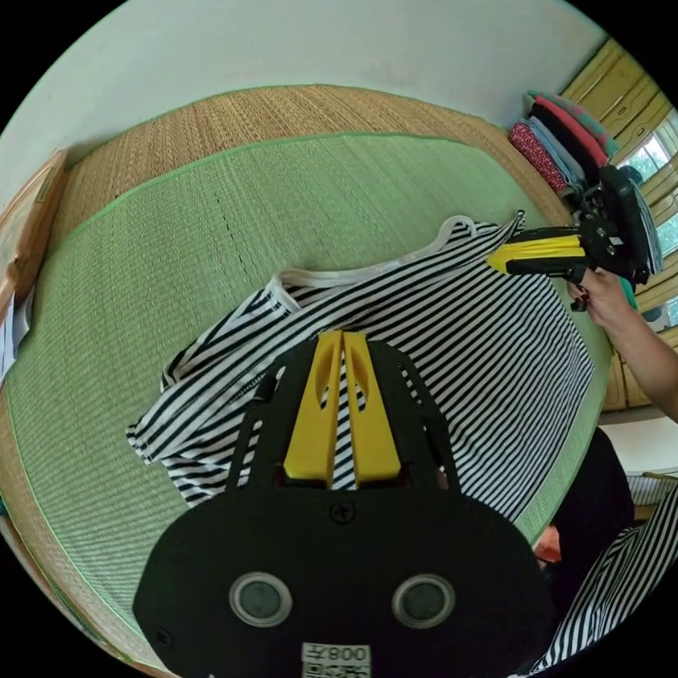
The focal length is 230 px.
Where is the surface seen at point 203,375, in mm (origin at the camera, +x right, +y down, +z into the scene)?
(-98, 26, 145)

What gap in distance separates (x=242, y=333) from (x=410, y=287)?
6.08 inches

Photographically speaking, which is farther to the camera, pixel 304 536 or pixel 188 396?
pixel 188 396

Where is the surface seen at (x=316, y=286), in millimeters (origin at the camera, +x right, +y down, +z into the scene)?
(-18, -43, 182)

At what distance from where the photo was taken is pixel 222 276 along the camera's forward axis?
0.576 ft

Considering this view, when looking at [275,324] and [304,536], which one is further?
[275,324]

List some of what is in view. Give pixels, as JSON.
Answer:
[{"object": "white neckline", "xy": [373, 270]}, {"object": "striped long sleeve", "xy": [436, 334]}, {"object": "green mat", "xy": [195, 215]}]

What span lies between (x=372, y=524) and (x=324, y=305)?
0.156 m

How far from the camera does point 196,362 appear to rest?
149 mm

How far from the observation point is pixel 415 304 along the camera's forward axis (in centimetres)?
20.9

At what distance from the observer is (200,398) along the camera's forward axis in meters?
0.141

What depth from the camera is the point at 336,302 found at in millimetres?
184

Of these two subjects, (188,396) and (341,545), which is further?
(188,396)

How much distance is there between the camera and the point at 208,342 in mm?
155

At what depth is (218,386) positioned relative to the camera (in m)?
0.147

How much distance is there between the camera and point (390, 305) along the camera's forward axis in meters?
0.202

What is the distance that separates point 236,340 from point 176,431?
8.4cm
